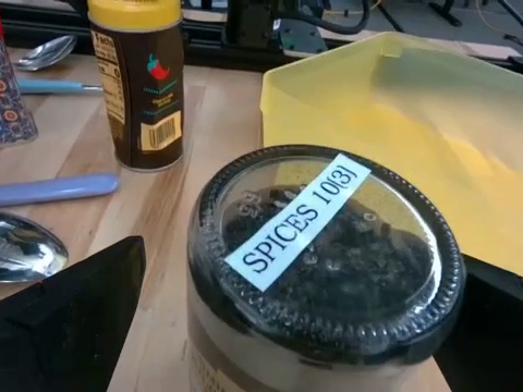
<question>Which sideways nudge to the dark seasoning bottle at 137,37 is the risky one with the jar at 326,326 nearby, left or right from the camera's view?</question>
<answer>right</answer>
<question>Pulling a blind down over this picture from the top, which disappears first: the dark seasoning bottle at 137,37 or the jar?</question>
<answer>the dark seasoning bottle</answer>
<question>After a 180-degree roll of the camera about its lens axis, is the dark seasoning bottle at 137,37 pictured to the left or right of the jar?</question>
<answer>right</answer>
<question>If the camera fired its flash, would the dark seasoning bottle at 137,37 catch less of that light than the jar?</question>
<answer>yes</answer>
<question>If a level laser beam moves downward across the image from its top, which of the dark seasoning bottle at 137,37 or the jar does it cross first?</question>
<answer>the dark seasoning bottle</answer>
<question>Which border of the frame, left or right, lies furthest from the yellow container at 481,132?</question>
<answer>left</answer>
